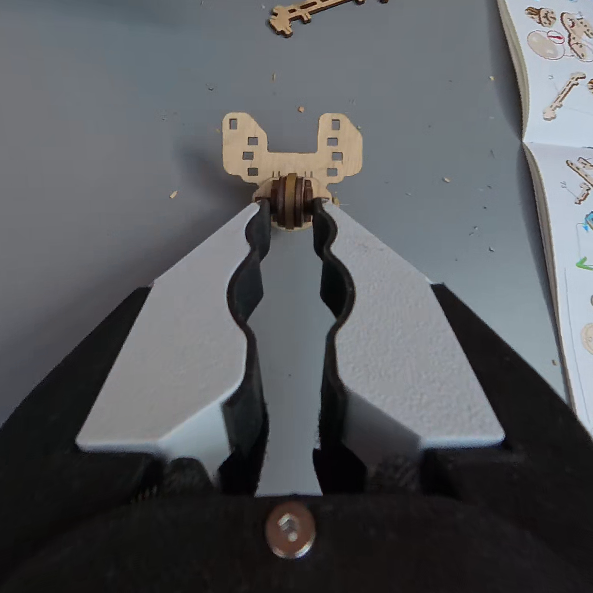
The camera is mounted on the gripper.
What distance separates the grey worktop @ (102, 88) from the camera in inches?
7.2 inches.
Say the depth of point (383, 473). Use inches.
2.5 inches.
What's the camera's distance to point (546, 316) in inches?
7.7 inches.
distance from point (311, 65) to point (398, 49) in inches?
2.0 inches.
Estimate the camera's range to point (311, 65). Use inches.
8.0 inches.
How far does point (398, 49) lie from the point of view of this shot in inches?
8.4 inches.
